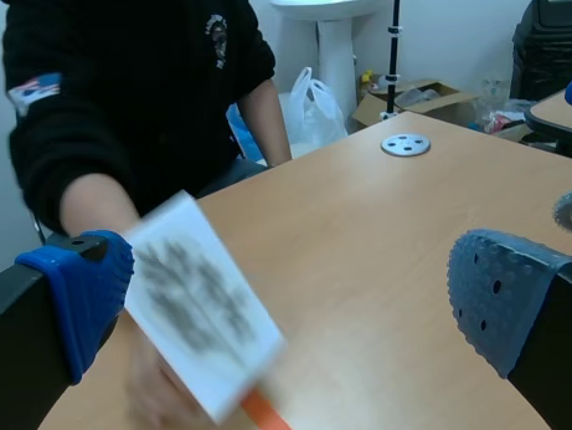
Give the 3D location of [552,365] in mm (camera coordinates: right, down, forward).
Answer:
(51, 29, 95)

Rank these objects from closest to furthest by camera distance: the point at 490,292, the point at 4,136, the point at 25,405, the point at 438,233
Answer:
the point at 25,405 → the point at 490,292 → the point at 438,233 → the point at 4,136

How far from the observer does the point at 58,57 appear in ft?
2.103

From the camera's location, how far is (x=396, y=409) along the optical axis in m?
0.397

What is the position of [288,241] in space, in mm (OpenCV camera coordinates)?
(2, 33, 607)

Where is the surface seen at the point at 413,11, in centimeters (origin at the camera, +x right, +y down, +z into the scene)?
(60.7, -97.1, 239.8)

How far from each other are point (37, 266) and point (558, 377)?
0.331ft

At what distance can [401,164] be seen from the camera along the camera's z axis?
0.758 metres

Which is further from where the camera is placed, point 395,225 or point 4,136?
point 4,136

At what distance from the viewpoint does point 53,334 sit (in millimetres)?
92

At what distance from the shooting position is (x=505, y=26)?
7.750 ft

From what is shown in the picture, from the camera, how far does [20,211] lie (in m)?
1.033

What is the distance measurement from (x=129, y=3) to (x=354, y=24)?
76.42 inches

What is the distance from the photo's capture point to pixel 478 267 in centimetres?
11.5

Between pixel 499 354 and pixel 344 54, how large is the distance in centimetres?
239.2

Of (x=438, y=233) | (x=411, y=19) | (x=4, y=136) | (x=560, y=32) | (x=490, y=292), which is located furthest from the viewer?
(x=411, y=19)

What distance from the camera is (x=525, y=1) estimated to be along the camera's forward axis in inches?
89.90

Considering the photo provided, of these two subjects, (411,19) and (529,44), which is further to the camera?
(411,19)

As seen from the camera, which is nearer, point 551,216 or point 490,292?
point 490,292

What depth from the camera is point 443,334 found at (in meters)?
0.463

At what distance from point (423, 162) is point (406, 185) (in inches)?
3.06

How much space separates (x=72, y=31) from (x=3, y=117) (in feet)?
1.324

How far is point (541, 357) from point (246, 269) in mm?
479
